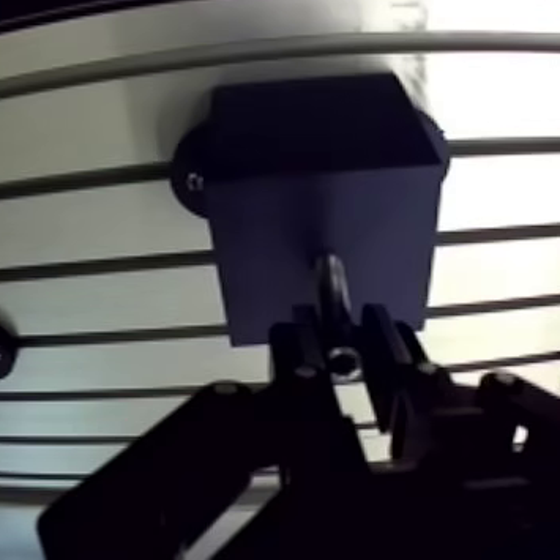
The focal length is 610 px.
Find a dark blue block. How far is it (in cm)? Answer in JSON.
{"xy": [316, 172], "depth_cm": 18.0}
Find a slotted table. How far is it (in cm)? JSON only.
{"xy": [40, 235], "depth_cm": 28.4}
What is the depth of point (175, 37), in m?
0.22
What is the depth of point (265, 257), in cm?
20.0
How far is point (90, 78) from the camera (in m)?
0.24
